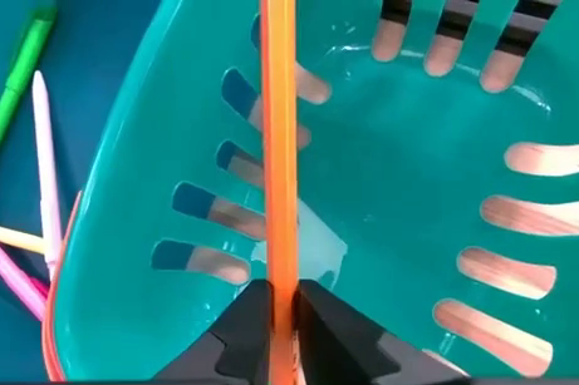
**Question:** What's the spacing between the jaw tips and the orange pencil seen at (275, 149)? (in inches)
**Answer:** around 1.5 in

